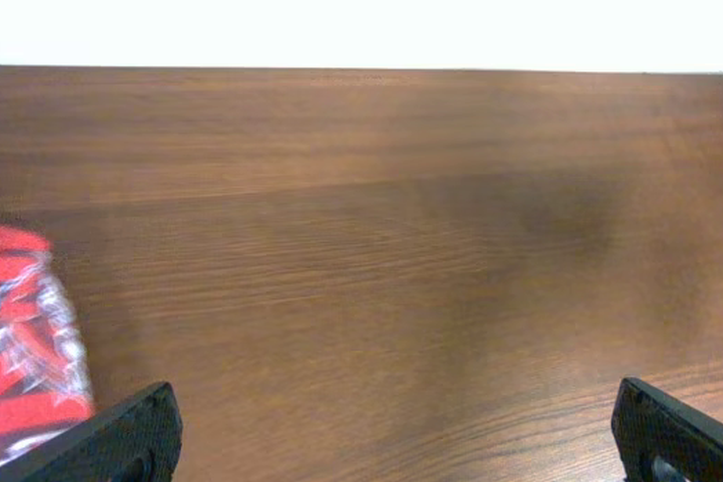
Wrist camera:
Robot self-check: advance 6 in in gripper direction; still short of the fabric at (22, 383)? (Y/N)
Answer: N.
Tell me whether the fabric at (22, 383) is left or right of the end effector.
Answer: Left.
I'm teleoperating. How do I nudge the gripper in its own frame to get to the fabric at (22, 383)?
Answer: Left 8.4 in, then down 4.3 in, then forward 4.7 in.
